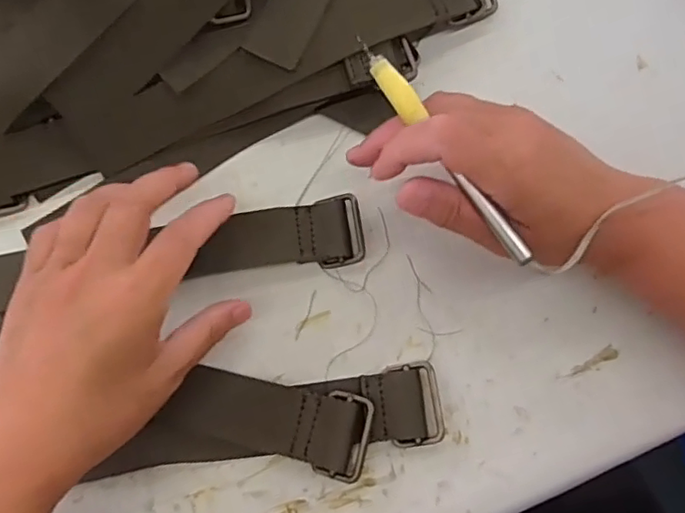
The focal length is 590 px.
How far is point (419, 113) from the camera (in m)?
0.282
